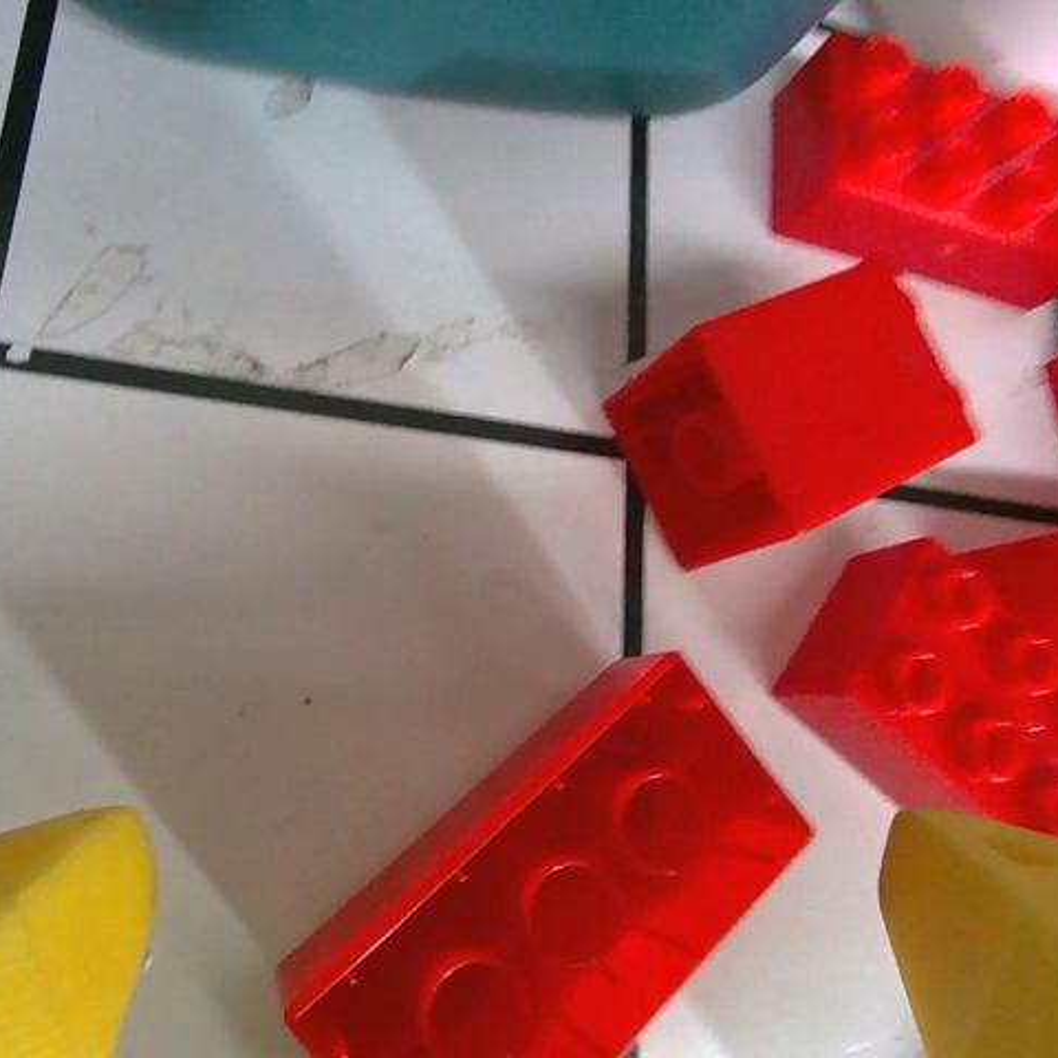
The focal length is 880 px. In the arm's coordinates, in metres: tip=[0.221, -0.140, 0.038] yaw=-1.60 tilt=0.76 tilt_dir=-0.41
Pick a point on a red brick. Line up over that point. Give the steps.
Red brick: pixel (552, 882)
Where the gripper would land: (473, 836)
Offset right in the image ≈ 0.011 m
Offset up in the image ≈ -0.006 m
Image right, in the arm's axes = (cos(yaw), sin(yaw)) = (cos(-1.60), sin(-1.60)) = (-0.029, -1.000)
Image up, in the arm's axes = (-sin(yaw), cos(yaw)) = (1.000, -0.029)
Move = offset right * image right + offset up * image up = 0.011 * (-0.029, -1.000) + (-0.006) * (1.000, -0.029) = (-0.006, -0.011) m
Target = tip + move = (0.221, -0.140) + (-0.006, -0.011) = (0.215, -0.151) m
Distance to move = sqrt((-0.006)^2 + (-0.011)^2) = 0.013 m
Lined up to begin with (within 0.02 m)? 0.013 < 0.02, so yes
